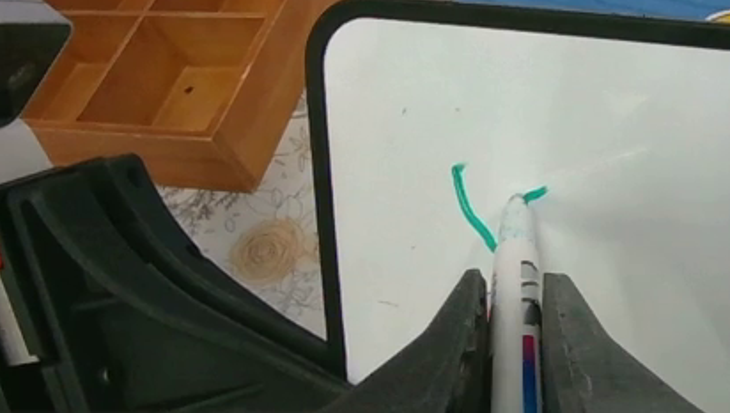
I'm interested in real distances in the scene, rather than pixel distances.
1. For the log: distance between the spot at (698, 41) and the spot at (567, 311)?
around 0.079 meters
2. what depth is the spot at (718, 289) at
around 0.166 meters
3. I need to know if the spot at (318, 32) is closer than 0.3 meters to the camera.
yep
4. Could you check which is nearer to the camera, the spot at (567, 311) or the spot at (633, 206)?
the spot at (567, 311)
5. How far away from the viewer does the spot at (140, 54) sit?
around 0.484 meters
